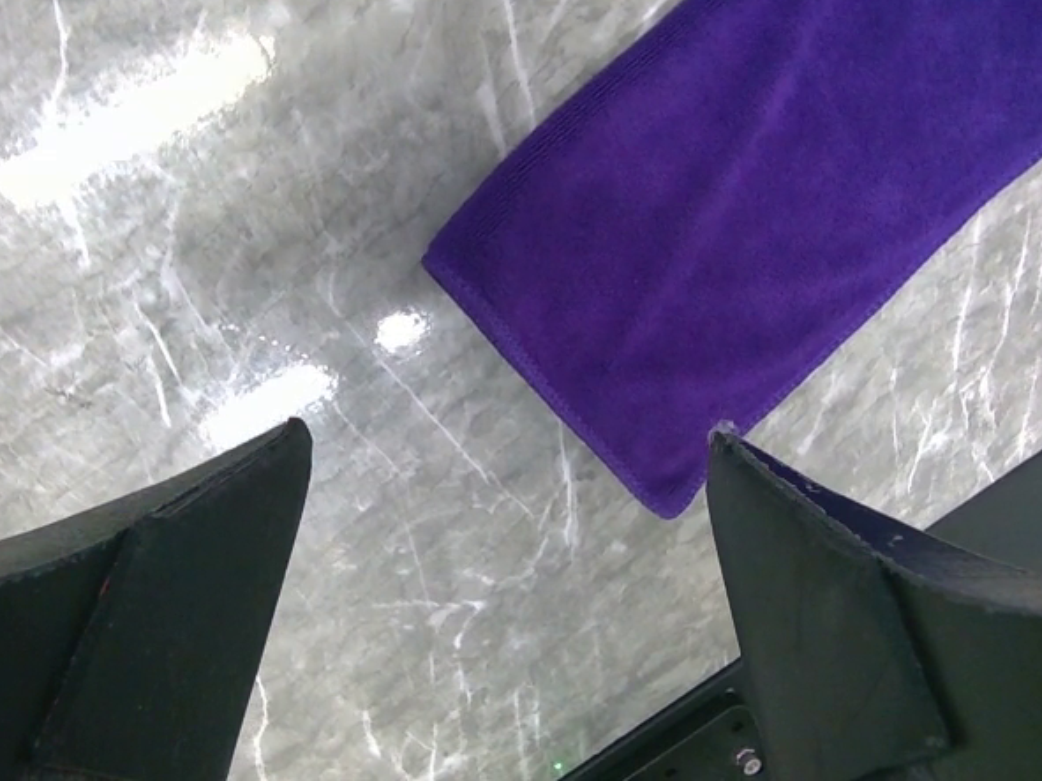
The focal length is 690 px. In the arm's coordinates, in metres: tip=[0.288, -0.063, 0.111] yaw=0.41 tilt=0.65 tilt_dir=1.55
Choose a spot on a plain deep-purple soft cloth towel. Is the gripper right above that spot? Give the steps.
Plain deep-purple soft cloth towel: at (718, 208)
Going straight down, the gripper lands at: (431, 331)
Offset right in the image ≈ 0.106 m
Offset up in the image ≈ 0.041 m
Image right, in the arm's axes = (cos(yaw), sin(yaw)) = (cos(0.41), sin(0.41)) = (0.917, 0.399)
Image up, in the arm's axes = (-sin(yaw), cos(yaw)) = (-0.399, 0.917)
Move = offset right × image right + offset up × image up = 0.106 × (0.917, 0.399) + 0.041 × (-0.399, 0.917) = (0.081, 0.080) m
Target = tip + move = (0.288, -0.063) + (0.081, 0.080) = (0.369, 0.017) m
Distance to move = √(0.081² + 0.080²) = 0.114 m
Lined up (within 0.02 m)? 0.114 ≥ 0.02, so no
